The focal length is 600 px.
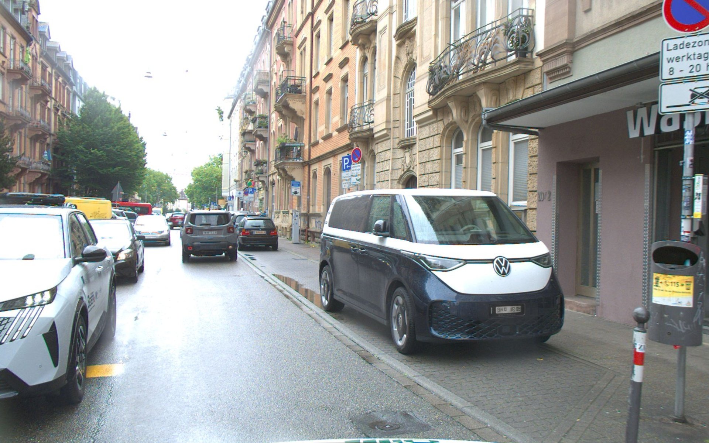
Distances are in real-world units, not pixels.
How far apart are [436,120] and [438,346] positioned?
9426 mm

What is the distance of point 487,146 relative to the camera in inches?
535

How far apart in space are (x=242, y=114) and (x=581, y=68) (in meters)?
63.8

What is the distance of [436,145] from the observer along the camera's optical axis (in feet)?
51.1

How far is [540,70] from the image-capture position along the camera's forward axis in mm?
11008

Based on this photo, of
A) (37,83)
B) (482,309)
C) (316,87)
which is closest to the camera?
(482,309)

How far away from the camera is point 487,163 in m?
13.7

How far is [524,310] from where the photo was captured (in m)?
6.47

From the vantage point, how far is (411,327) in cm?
655

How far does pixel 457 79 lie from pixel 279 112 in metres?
26.6

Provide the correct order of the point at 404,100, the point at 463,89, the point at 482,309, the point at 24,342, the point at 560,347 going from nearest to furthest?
the point at 24,342, the point at 482,309, the point at 560,347, the point at 463,89, the point at 404,100

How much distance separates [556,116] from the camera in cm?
945

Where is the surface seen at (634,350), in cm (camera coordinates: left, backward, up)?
(-317, -690, -146)

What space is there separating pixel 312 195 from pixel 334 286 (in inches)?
849

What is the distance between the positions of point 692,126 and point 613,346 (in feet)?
8.56

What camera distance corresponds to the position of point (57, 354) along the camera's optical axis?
4496 millimetres

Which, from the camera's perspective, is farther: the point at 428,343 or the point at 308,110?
the point at 308,110

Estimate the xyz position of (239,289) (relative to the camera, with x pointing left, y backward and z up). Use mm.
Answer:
(2571, -12631, -1454)

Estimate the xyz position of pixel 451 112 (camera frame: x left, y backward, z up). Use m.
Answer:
(-2.24, -14.58, 2.45)

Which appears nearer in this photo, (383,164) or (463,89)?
(463,89)

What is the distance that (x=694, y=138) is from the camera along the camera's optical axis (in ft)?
24.8

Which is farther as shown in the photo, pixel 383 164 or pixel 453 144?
pixel 383 164

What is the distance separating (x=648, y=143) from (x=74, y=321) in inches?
291
